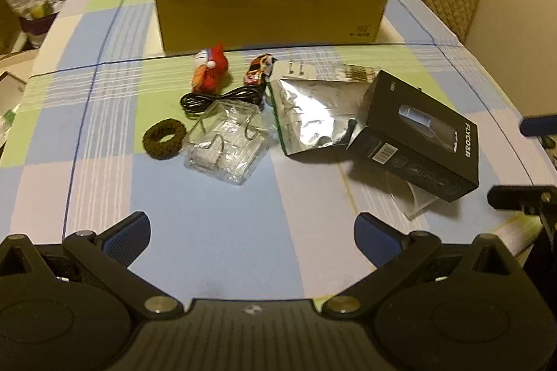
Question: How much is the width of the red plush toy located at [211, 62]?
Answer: 0.039 m

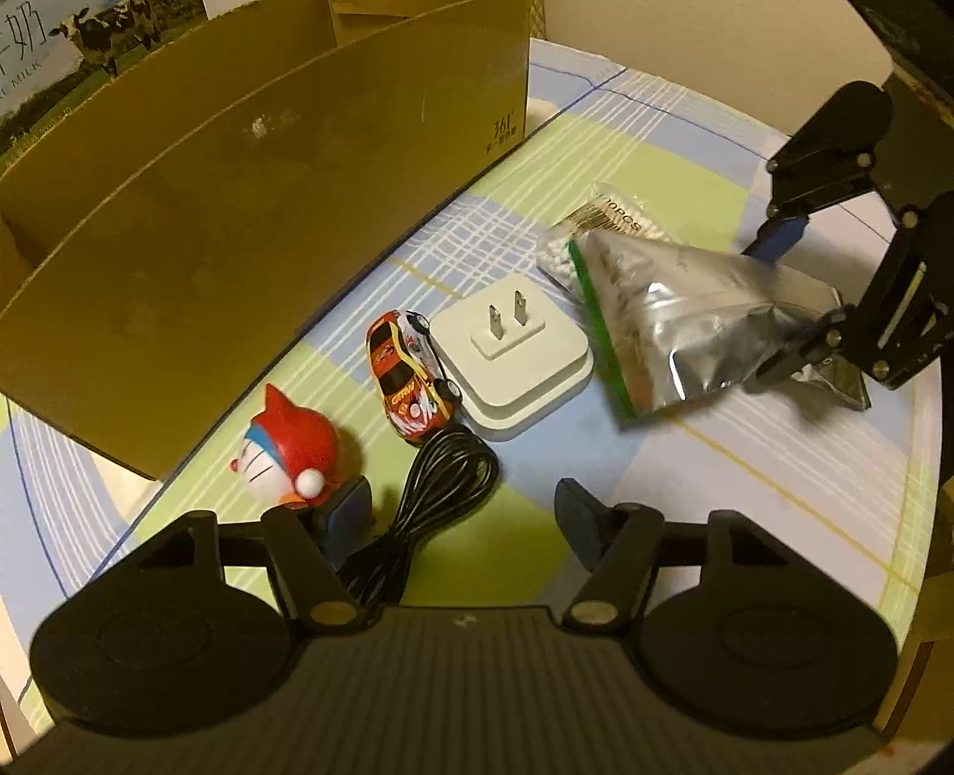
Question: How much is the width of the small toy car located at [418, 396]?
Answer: 0.029 m

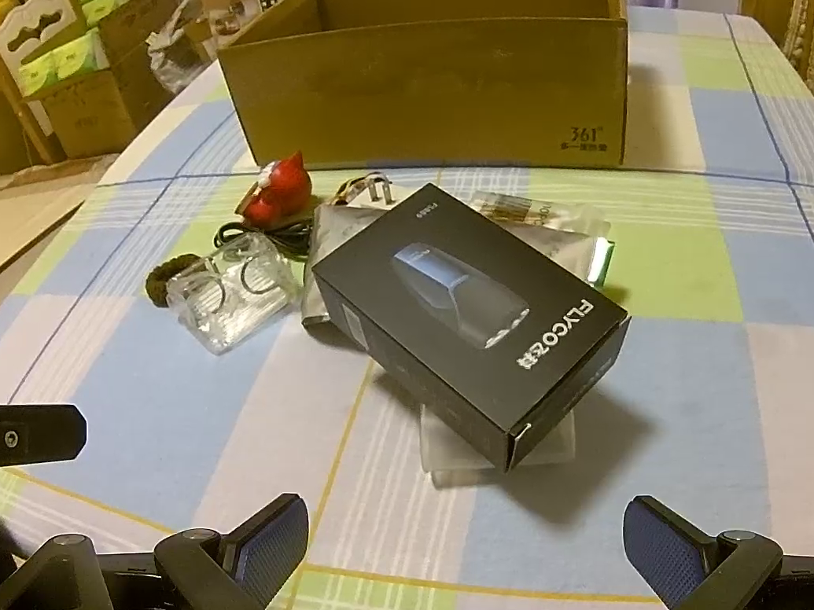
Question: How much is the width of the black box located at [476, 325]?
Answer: 0.086 m

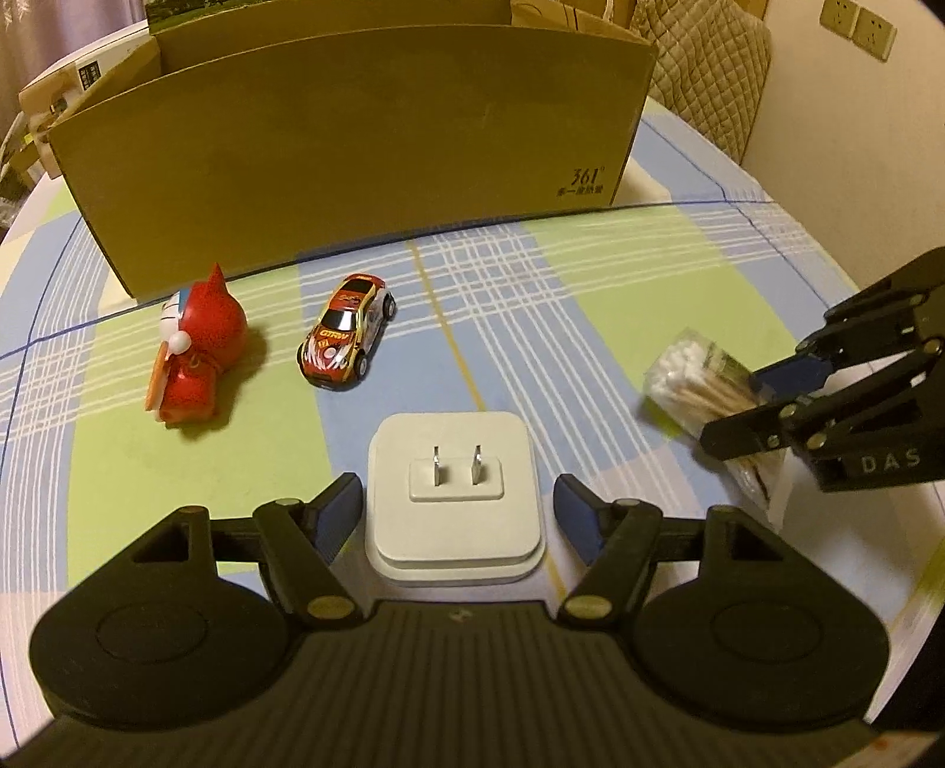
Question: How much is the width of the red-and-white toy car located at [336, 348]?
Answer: 0.029 m

